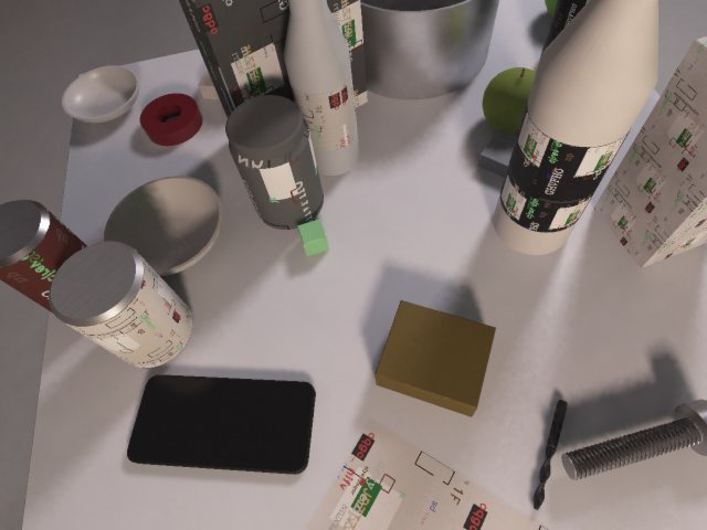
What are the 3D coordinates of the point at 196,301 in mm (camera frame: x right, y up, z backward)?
(-157, -37, -471)

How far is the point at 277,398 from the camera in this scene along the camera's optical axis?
0.408m

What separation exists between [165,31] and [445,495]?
245.1cm

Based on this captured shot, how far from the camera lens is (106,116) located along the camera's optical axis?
1.913 feet

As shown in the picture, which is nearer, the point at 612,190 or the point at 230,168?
the point at 612,190

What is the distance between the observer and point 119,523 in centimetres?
37.7

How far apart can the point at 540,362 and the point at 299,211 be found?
0.266 meters

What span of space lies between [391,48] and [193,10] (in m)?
0.218

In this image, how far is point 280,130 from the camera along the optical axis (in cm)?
40.8

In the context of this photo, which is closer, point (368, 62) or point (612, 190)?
point (612, 190)

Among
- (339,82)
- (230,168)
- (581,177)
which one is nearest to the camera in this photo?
(581,177)

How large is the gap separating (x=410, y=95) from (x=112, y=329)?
1.386 feet

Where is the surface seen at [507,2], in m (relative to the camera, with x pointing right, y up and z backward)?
(0.217, 0.369, -0.665)

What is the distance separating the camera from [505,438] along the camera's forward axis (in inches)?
15.15

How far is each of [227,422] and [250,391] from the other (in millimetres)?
31

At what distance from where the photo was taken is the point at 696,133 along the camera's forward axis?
34.3 cm

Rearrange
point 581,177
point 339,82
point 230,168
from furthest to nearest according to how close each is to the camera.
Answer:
point 230,168, point 339,82, point 581,177

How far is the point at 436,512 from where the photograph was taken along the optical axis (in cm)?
36.3

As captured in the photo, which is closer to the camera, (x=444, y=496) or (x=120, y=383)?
(x=444, y=496)

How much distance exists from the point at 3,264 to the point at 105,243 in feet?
0.246

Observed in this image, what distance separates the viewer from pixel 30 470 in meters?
0.403

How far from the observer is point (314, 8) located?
382 mm

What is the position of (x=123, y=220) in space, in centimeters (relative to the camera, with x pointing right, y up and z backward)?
(-24.4, 4.7, -50.2)
